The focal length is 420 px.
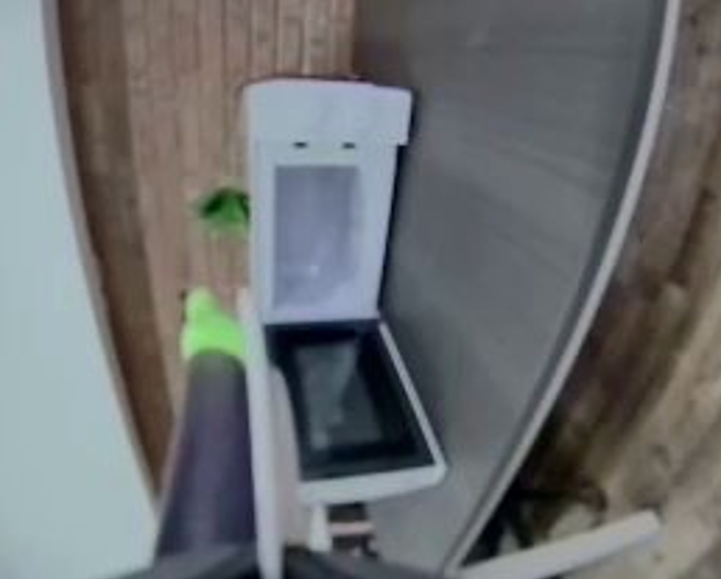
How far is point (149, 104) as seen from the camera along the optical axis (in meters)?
0.846

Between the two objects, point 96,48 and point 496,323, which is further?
point 96,48

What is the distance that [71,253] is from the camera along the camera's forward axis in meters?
0.813

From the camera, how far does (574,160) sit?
0.354m

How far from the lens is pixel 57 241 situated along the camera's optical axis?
2.597ft

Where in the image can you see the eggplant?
[202,454]

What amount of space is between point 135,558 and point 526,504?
1620 millimetres

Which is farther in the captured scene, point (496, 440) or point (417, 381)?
point (417, 381)

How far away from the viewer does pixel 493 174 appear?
0.466m

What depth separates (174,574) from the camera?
0.068 m

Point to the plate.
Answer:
[269,434]

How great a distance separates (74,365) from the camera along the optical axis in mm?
933

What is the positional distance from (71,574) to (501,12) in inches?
92.91

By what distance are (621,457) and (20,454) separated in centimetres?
192.0

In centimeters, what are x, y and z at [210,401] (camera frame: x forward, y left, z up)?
(12.7, 4.8, -3.6)

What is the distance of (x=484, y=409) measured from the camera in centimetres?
48.8

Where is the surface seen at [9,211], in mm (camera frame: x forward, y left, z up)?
(730, 755, 200)

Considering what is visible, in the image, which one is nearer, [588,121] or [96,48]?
[588,121]

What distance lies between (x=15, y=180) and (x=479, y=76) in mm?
889
